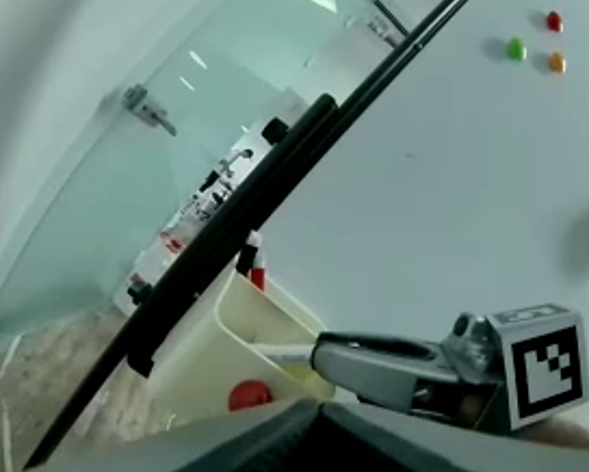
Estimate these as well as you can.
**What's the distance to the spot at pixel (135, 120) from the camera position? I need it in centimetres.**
88.7

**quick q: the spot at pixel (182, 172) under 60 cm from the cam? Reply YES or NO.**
NO.

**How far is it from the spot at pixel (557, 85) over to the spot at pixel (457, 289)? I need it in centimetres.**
30.9

